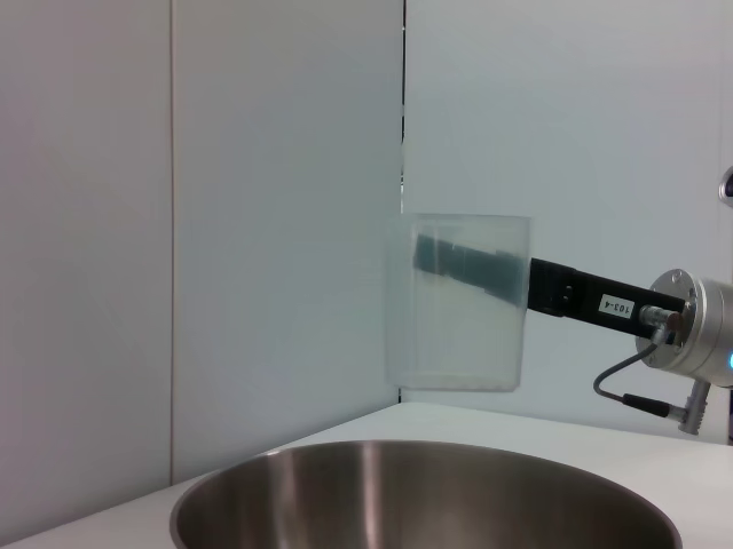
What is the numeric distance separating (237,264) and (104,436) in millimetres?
199

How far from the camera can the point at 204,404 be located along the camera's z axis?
646 mm

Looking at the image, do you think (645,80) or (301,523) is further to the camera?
(645,80)

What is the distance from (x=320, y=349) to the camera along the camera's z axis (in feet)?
2.58

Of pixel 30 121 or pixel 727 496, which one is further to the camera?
pixel 727 496

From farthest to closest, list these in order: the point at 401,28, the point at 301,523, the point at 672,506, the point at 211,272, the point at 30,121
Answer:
the point at 401,28 → the point at 211,272 → the point at 672,506 → the point at 30,121 → the point at 301,523

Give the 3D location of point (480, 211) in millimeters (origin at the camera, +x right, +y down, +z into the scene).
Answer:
(151, -83, 867)

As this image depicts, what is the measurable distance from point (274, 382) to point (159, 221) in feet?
0.73

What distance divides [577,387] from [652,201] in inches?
9.00

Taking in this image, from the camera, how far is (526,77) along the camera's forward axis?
32.58 inches

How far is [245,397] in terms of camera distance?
2.269ft

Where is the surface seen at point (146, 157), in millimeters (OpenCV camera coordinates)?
(-175, -99, 579)

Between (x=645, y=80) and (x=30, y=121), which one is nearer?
(x=30, y=121)

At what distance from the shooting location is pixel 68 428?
0.53 m

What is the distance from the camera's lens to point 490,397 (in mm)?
882

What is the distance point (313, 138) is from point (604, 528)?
531 millimetres

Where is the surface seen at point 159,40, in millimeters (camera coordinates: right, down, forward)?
(-165, -198, 585)

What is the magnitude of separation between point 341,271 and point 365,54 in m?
0.26

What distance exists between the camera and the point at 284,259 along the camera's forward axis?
72.9 centimetres

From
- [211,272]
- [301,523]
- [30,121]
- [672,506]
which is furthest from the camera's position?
[211,272]

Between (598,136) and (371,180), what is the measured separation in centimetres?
26.5

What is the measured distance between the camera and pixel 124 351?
57.1 cm

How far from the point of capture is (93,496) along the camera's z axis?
554 millimetres
